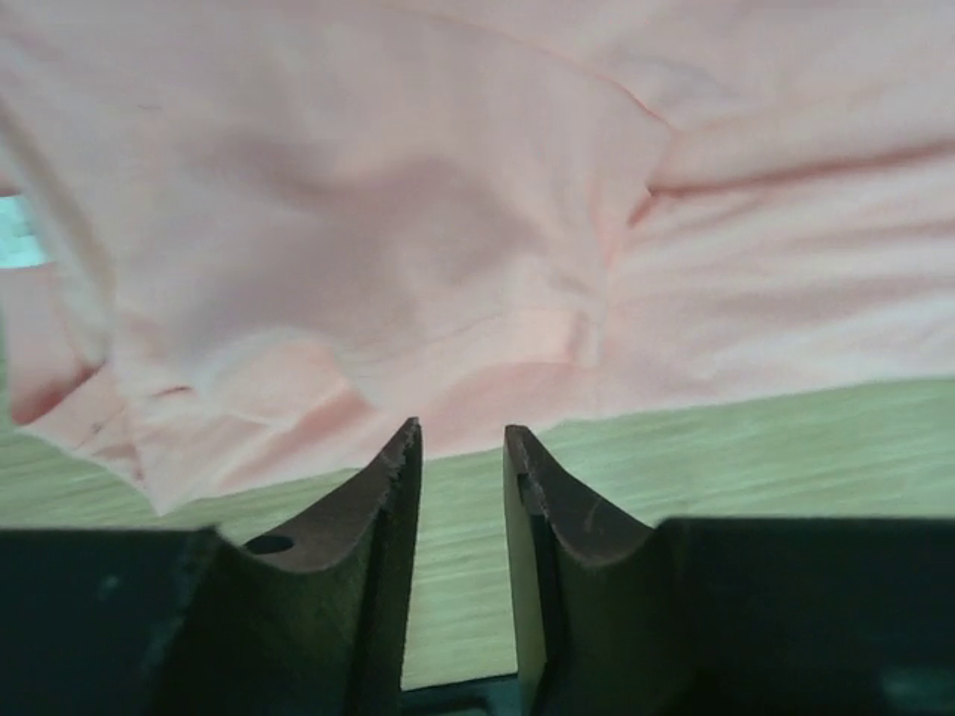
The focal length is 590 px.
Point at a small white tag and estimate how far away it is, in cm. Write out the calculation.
Pixel: (21, 252)
Edges: (23, 203), (23, 267)
Span in the image = 267 - 203 = 64 px
Real span ≈ 2.3 cm
Distance from the camera = focal length × real span / span in the image = 590 × 2.3 / 64 = 21.2 cm
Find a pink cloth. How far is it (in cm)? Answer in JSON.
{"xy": [330, 220], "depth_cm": 21.3}
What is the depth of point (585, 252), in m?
0.22
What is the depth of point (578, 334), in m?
0.24
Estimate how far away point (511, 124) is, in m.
0.20
